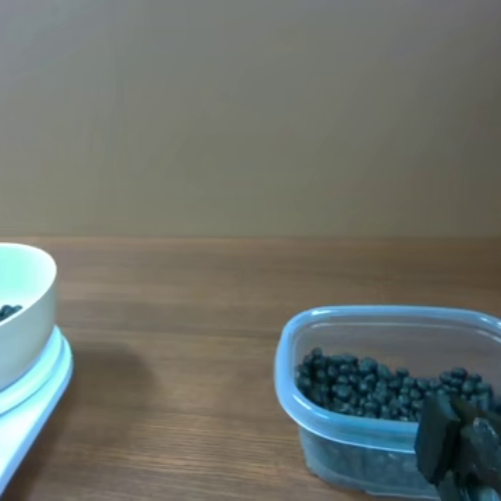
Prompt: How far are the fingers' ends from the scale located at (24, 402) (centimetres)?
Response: About 28.7 cm.

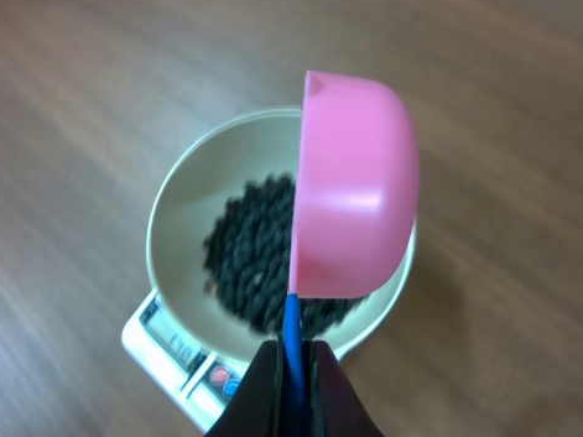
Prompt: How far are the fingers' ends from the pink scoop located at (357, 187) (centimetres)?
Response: About 4.3 cm.

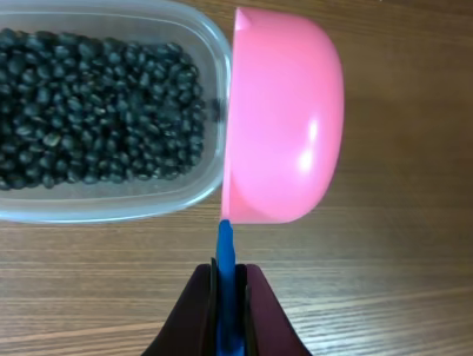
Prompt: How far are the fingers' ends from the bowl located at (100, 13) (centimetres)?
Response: About 16.7 cm.

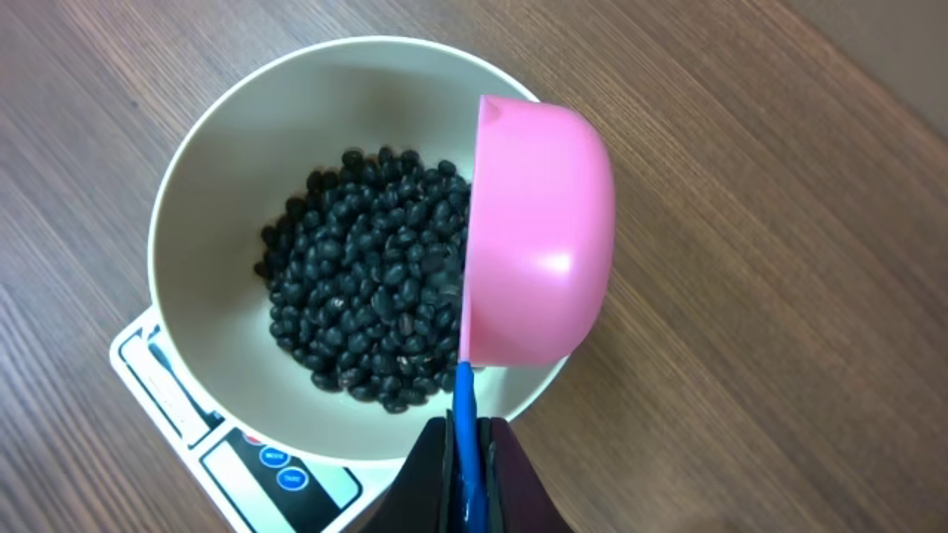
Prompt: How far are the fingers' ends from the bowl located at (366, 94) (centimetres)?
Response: About 17.5 cm.

